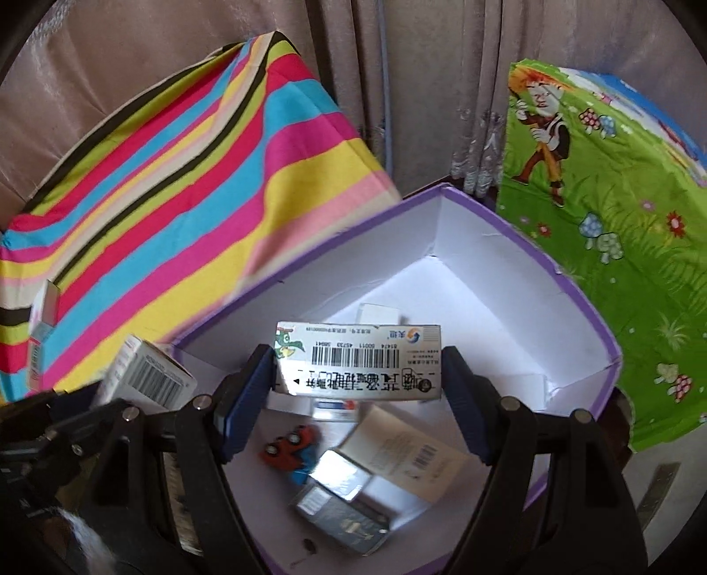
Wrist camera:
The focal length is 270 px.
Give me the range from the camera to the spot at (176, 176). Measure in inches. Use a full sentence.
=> The camera is separated from the spot at (176, 176) by 13.4 inches.
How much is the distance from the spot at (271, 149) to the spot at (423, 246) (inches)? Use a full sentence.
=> The actual distance between the spot at (271, 149) and the spot at (423, 246) is close to 7.8 inches.
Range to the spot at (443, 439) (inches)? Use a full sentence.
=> Along the camera's viewing axis, the spot at (443, 439) is 8.8 inches out.
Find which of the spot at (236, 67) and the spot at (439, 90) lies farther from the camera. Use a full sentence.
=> Between the spot at (236, 67) and the spot at (439, 90), the object deeper in the scene is the spot at (439, 90).
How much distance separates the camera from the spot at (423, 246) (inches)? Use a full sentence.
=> Along the camera's viewing axis, the spot at (423, 246) is 12.3 inches out.
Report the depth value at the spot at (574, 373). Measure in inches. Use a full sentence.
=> The distance between the lens and the spot at (574, 373) is 7.6 inches.
